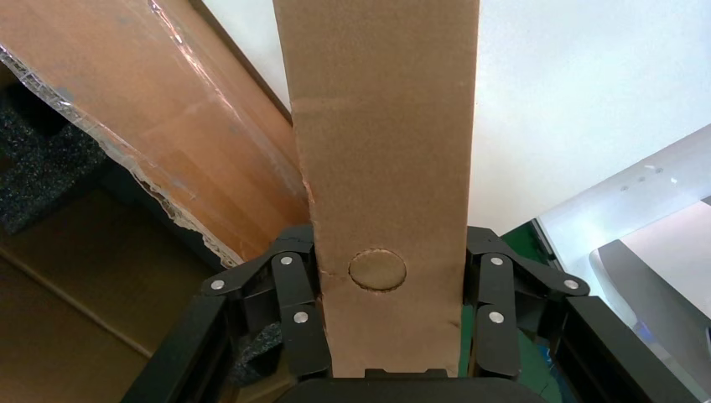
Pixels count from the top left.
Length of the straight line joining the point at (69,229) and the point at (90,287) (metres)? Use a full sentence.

A straight line from the point at (69,229) to the point at (90,287) would be 0.069 m long.

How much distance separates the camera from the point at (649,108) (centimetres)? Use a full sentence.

The estimated depth of the point at (649,108) from the camera is 36.4 cm.

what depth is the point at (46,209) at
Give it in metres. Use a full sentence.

The camera sees the point at (46,209) at a depth of 0.332 m.

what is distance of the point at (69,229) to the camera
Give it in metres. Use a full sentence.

In this image, the depth of the point at (69,229) is roughly 0.400 m.

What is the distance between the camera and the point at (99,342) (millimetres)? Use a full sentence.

The camera is separated from the point at (99,342) by 400 mm.

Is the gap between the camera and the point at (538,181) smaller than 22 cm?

No.

